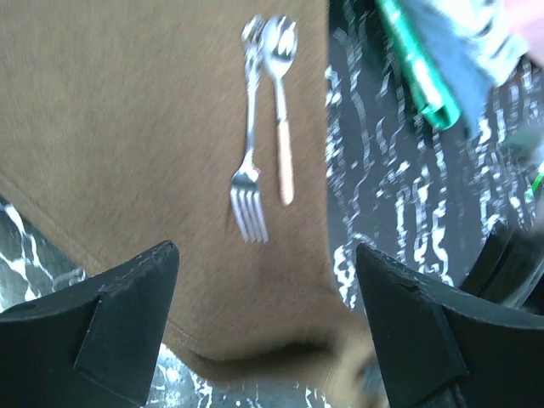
> How far should the end effector advance along its axis to be level with the silver fork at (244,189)? Roughly is fine.
12 centimeters.
> Tell me the sideways distance I'd have to cover to line up with the brown napkin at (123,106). Roughly is fine.
11 centimeters to the left.
> Is the silver fork within 5 centimeters of the gripper's line of approach? Write 1 for yes and 0 for no.
0
> find the forward offset of the brown napkin from the fingertips along the gripper's axis
Roughly is fine.
13 centimeters.
> Is the spoon at (280,37) beyond where the jaws end up after a 60 centimeters advance along their pointing direction? Write 1 for yes and 0 for no.
0
